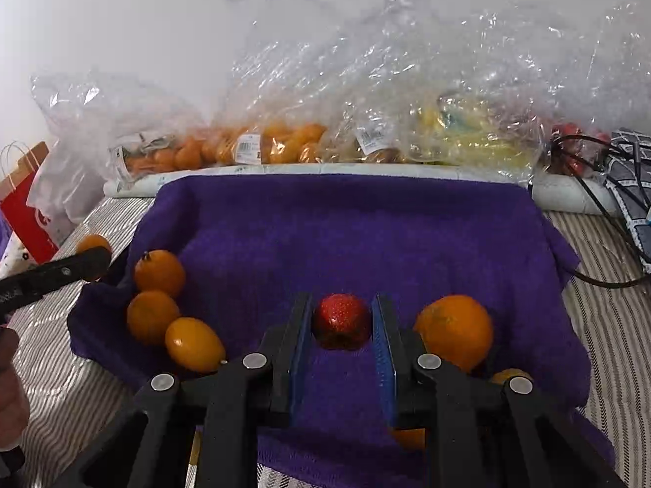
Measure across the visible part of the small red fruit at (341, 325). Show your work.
Physical size ≈ 2.2 cm
Edges: (341, 293), (341, 350)
Apparent size = 350 - 293 = 57 px
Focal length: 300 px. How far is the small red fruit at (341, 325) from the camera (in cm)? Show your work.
Depth = focal length * physical size / apparent size = 300 * 2.2 / 57 = 11.6 cm
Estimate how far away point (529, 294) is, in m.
0.146
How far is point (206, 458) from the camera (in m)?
0.042
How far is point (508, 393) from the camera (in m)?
0.062
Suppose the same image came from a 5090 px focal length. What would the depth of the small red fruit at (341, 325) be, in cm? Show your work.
Depth = focal length * physical size / apparent size = 5090 * 2.2 / 57 = 196.5 cm
